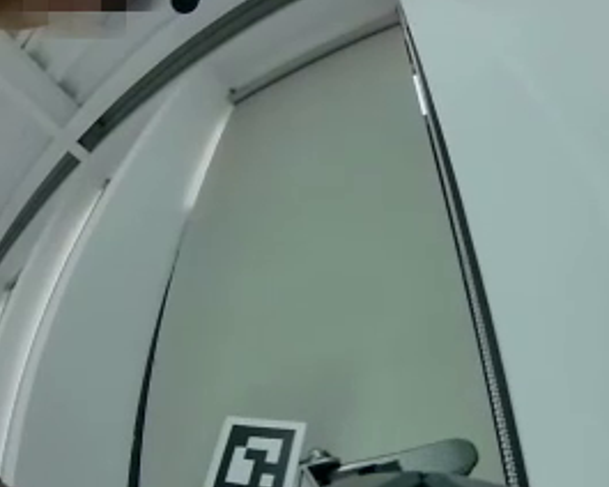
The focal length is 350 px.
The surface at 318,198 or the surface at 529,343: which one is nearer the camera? The surface at 529,343
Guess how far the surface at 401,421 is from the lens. 38.9 centimetres
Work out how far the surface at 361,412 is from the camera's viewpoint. 42.9 centimetres
